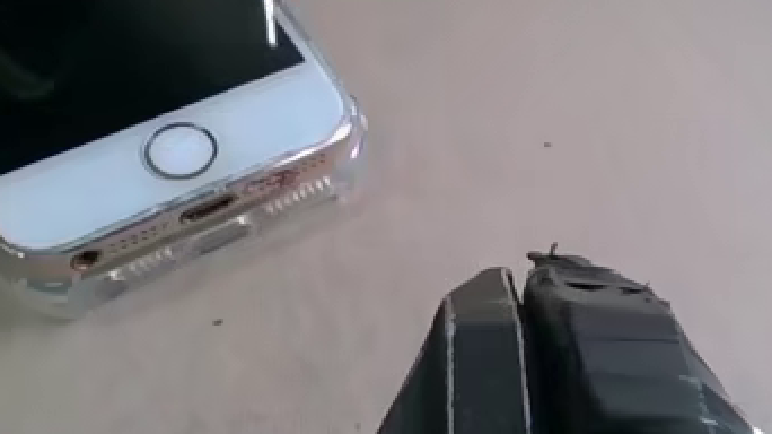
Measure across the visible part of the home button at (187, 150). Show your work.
Real size: about 1.1 cm
Edge pixels: (145, 150), (215, 150)
Size in pixels = 215 - 145 = 70 px
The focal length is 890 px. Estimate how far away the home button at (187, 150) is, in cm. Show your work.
Depth = focal length * real size / size in pixels = 890 * 1.1 / 70 = 14.0 cm
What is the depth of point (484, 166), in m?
0.162
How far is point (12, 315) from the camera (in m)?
0.135
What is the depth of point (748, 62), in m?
0.184
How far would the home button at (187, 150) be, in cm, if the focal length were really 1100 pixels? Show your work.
Depth = focal length * real size / size in pixels = 1100 * 1.1 / 70 = 17.3 cm
